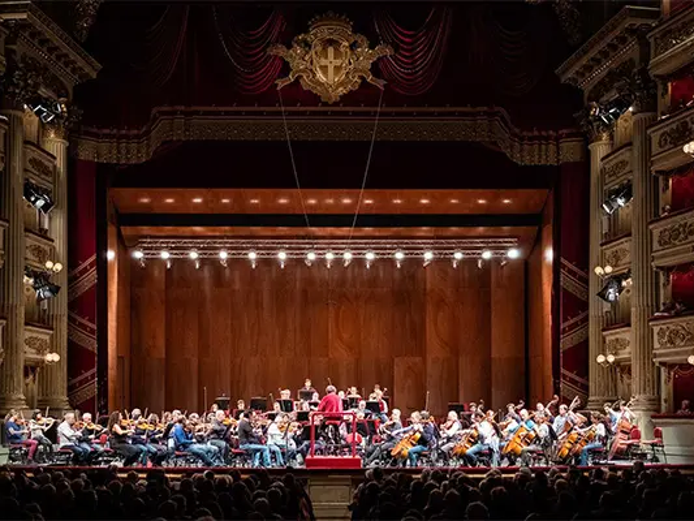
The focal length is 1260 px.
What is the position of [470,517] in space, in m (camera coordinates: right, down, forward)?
(1.03, 2.15, 10.51)

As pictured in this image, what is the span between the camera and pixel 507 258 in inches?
1360

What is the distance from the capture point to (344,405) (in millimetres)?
27953

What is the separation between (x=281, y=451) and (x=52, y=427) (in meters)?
4.81

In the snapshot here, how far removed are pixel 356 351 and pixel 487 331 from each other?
369 centimetres

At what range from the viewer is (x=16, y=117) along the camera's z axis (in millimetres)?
25436

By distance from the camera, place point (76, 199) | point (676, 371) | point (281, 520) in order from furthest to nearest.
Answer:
point (76, 199) → point (676, 371) → point (281, 520)

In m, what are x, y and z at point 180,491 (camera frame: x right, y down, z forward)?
(-1.69, 2.34, 12.73)

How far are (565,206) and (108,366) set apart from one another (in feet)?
38.9

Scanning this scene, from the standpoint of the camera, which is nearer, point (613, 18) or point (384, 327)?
point (613, 18)

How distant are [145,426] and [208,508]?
12.9 metres

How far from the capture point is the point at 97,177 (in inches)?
1214

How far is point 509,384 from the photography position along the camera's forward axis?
34.4m

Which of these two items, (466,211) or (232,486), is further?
(466,211)

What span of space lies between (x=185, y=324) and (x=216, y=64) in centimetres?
785

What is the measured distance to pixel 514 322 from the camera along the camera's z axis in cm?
3467

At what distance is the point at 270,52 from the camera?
30230 mm

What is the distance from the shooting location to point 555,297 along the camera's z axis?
101 feet

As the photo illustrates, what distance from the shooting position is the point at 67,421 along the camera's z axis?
2431 centimetres

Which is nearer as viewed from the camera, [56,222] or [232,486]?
[232,486]

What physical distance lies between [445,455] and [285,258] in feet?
37.0

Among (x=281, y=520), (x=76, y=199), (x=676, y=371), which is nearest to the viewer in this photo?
(x=281, y=520)

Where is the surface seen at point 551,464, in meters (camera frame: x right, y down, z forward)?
(3.92, 3.91, 24.09)
